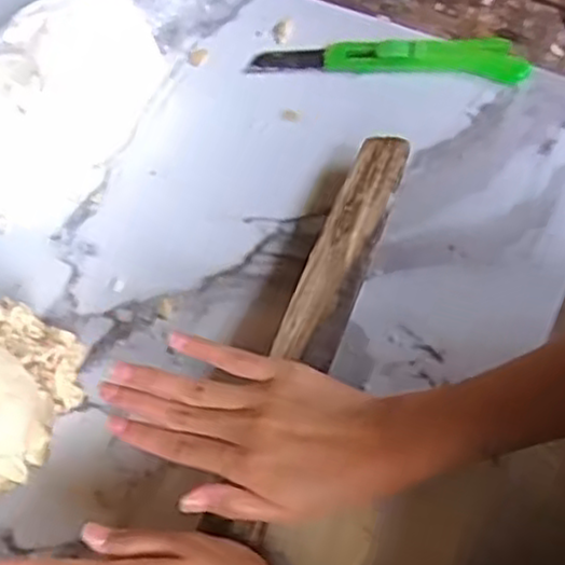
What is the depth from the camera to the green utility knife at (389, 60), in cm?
55.1
